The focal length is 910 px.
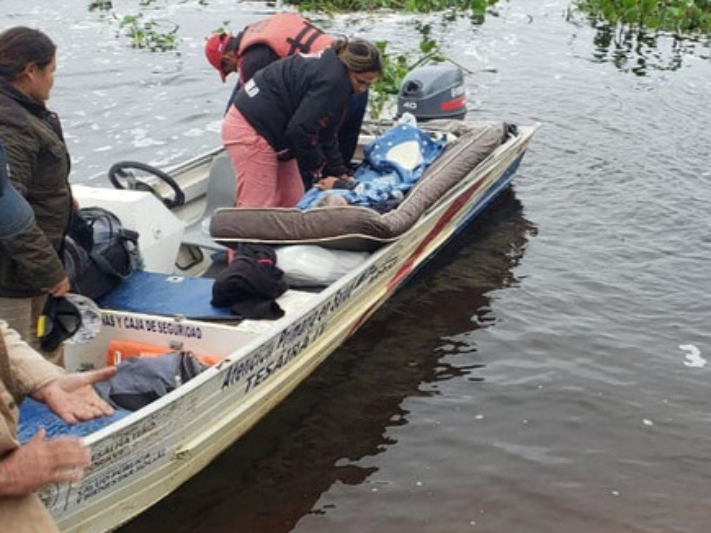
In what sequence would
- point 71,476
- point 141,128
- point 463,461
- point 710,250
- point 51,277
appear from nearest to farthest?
point 71,476, point 51,277, point 463,461, point 710,250, point 141,128

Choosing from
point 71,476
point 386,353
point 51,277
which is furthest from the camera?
point 386,353

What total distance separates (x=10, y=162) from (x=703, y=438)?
444cm

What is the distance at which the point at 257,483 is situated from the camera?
5.29 m

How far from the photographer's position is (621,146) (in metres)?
11.8

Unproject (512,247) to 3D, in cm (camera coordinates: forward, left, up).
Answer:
(880, -150, 18)

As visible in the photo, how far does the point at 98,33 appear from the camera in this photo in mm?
19566

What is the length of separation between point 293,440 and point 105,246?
1.68m

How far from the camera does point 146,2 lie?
77.1 ft

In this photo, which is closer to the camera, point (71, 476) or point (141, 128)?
point (71, 476)

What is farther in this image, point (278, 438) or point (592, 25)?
point (592, 25)

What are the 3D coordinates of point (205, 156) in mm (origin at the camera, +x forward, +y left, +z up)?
(8010, 1325, 972)

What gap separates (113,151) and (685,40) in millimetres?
12622

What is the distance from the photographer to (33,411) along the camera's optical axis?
4.45 m

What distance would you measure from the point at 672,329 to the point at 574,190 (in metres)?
3.42

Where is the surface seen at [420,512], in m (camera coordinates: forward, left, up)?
(5.16, -0.37, -1.38)

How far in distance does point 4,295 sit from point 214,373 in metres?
1.13

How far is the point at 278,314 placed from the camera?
5.44 meters

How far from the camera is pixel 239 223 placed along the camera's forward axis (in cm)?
629

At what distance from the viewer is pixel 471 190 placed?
317 inches

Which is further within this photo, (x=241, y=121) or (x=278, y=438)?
(x=241, y=121)

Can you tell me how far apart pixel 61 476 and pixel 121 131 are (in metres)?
11.0

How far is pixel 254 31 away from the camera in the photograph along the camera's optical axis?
7516 millimetres
